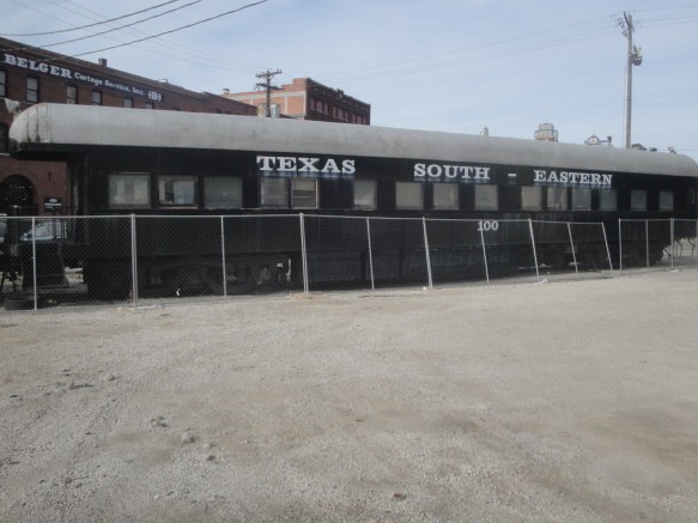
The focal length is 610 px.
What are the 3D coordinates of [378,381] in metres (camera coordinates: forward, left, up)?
(6.15, -0.30, -1.21)

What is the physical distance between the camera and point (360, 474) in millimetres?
3978

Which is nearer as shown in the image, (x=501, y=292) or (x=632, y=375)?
(x=632, y=375)

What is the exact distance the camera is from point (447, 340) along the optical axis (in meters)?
8.06

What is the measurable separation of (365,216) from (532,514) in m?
11.5

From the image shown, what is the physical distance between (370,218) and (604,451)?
32.1 ft

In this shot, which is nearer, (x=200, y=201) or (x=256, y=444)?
(x=256, y=444)

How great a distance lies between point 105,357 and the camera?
7.09 meters

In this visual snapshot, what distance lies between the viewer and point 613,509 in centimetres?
355

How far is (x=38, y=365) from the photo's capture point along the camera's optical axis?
6.70m

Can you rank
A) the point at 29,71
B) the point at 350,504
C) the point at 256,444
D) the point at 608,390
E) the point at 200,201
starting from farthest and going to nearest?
the point at 29,71 → the point at 200,201 → the point at 608,390 → the point at 256,444 → the point at 350,504

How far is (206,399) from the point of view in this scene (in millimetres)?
5526

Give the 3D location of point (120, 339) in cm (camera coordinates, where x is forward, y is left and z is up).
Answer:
(806, 304, -103)

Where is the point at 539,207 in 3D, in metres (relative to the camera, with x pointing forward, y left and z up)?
(17.67, -5.53, 1.57)

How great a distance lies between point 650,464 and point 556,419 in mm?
982

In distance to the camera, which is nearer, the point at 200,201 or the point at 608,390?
the point at 608,390

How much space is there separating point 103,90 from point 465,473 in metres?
41.5

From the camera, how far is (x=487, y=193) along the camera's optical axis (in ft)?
54.5

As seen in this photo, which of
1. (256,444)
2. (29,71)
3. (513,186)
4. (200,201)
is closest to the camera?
(256,444)

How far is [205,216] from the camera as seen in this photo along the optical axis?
1229 cm

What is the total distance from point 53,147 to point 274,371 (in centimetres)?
783

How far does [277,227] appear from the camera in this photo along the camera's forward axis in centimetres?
1340

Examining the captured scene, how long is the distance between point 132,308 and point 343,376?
5895mm
